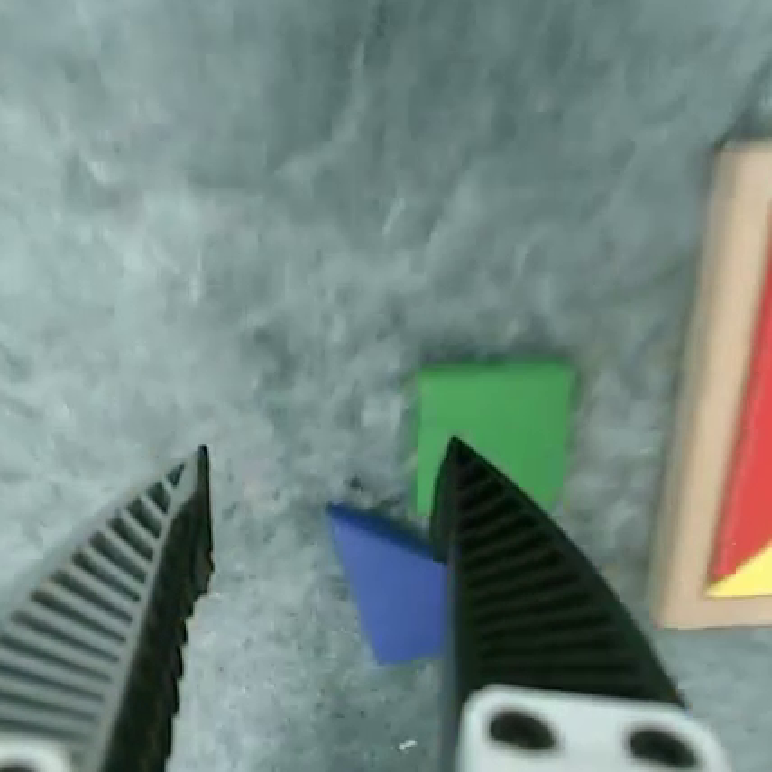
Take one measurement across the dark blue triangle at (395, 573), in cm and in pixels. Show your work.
Actual span ≈ 4.0 cm
Endpoints: (375, 512), (423, 658)
Span in pixels = √((423 − 375)² + (658 − 512)²) = 154 px
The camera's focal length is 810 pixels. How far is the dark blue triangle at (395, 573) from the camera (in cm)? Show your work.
Depth = focal length × actual span / span in pixels = 810 × 4.0 / 154 = 21.0 cm
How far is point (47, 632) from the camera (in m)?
0.090
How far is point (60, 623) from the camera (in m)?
0.090
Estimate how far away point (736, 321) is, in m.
0.181
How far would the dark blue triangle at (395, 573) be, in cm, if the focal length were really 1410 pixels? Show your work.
Depth = focal length × actual span / span in pixels = 1410 × 4.0 / 154 = 36.6 cm
